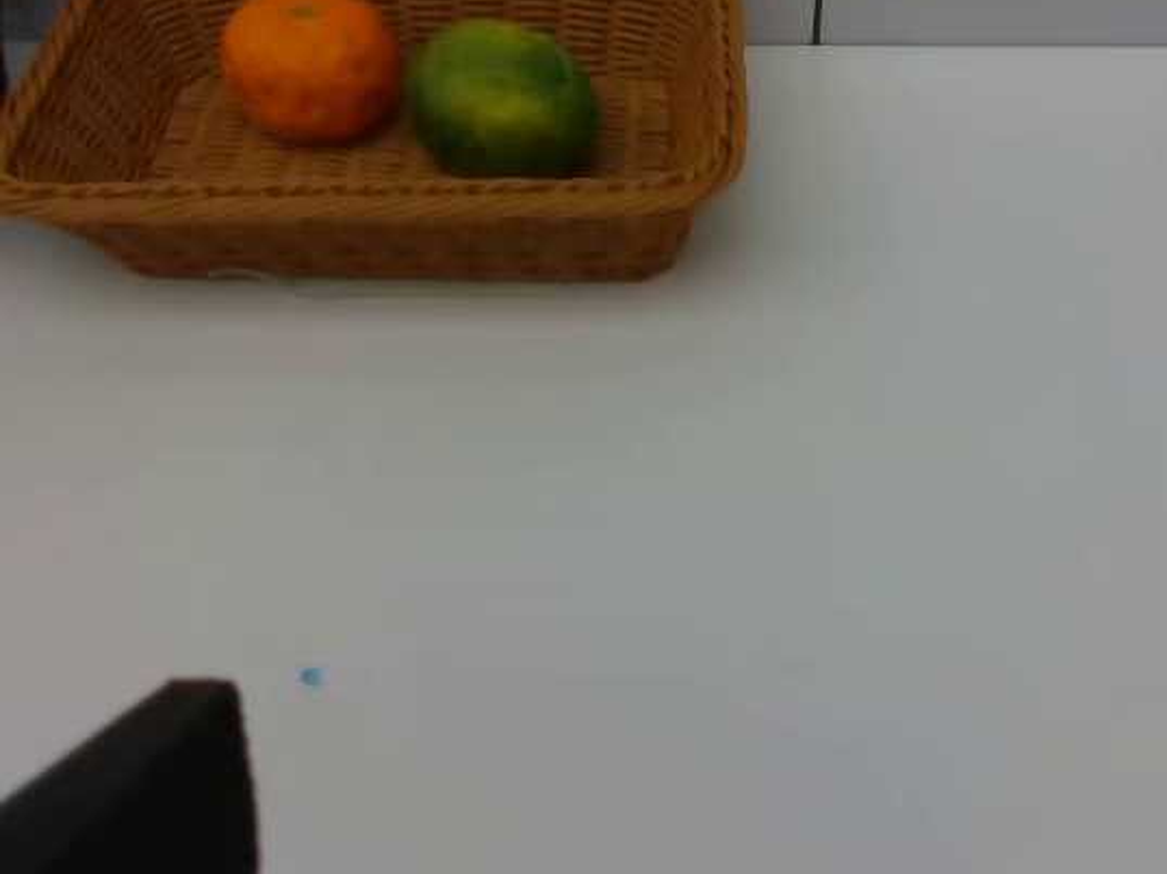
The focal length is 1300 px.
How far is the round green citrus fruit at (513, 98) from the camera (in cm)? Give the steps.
True span: about 7.7 cm
Edges: (408, 98), (595, 98)
Span in the image = 595 - 408 = 187 px
Depth = focal length * true span / span in the image = 1300 * 7.7 / 187 = 53.5 cm
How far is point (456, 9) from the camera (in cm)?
61.2
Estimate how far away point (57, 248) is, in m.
0.566
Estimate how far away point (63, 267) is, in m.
0.558
